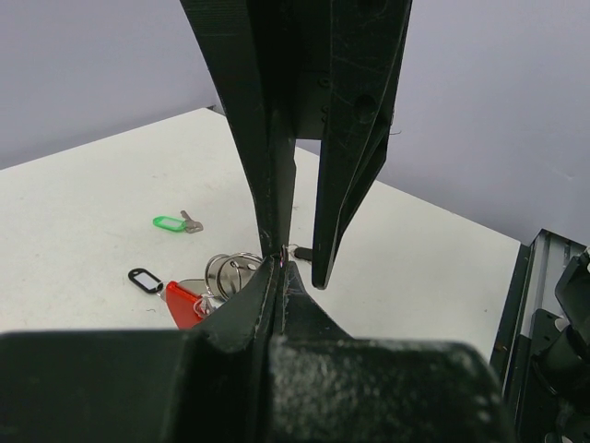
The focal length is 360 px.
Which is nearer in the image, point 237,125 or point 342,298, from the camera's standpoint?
point 237,125

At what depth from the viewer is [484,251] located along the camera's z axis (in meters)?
0.544

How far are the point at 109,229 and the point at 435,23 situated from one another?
56.6cm

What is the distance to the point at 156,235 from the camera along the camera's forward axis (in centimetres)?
47.9

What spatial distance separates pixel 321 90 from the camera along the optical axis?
14.9cm

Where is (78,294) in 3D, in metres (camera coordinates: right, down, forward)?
(-0.232, 0.075, 0.389)

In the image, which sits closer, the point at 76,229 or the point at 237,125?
the point at 237,125

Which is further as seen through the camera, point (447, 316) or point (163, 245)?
point (163, 245)

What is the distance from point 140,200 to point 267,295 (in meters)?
0.489

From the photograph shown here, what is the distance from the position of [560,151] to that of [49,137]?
812 mm

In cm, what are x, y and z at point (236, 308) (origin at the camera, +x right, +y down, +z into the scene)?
(-1.4, 2.1, 9.2)

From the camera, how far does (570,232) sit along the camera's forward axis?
58.1 cm

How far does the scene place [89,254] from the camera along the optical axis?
43.8 centimetres

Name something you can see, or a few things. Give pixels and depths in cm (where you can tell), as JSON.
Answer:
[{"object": "green key", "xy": [171, 221], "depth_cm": 50.1}, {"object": "keyring", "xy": [280, 260]}, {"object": "small black-outlined key tag", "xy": [144, 278], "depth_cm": 41.5}]

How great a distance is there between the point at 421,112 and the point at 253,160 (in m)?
0.564

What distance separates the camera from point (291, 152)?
0.163 metres

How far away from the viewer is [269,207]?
0.487 feet

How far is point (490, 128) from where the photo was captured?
576mm
